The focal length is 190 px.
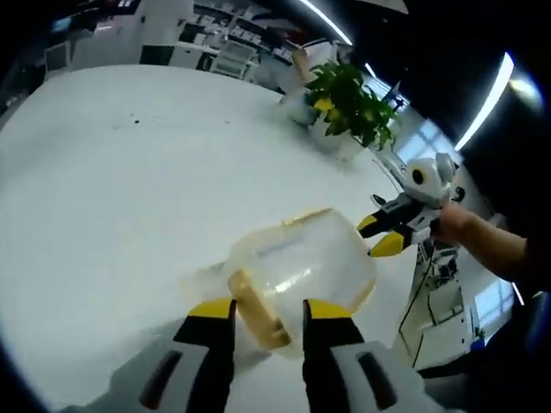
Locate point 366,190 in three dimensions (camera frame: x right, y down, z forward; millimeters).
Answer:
(341, -63, 637)

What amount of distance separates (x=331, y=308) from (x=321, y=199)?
1.052 ft

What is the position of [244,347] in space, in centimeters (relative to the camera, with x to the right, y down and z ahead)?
(-3.0, 13.6, 14.1)

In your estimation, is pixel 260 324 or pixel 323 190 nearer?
pixel 260 324

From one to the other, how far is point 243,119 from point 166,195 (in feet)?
1.15

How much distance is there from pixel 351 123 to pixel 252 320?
0.60 metres

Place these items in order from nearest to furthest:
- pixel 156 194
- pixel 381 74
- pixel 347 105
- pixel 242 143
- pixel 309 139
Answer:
pixel 156 194 → pixel 242 143 → pixel 347 105 → pixel 309 139 → pixel 381 74

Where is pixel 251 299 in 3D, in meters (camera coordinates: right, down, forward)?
(-0.016, 0.061, 0.112)

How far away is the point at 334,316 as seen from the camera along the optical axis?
8.1cm

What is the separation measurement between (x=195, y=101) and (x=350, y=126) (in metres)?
0.48

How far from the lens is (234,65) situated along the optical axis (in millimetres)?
2065

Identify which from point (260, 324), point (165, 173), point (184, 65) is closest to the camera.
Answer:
point (260, 324)

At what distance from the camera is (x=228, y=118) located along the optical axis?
42.8cm

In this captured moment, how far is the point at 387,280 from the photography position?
1.138 ft

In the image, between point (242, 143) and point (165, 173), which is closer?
point (165, 173)

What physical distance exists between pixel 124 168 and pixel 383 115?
657 millimetres

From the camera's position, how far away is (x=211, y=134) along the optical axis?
0.34 m

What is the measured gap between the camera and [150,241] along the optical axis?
0.16m

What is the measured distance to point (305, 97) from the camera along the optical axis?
646 mm

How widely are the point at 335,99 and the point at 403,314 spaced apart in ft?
2.04

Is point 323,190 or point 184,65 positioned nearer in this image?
point 323,190

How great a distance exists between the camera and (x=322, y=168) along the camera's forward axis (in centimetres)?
51.4

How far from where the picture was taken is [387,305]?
0.955 feet
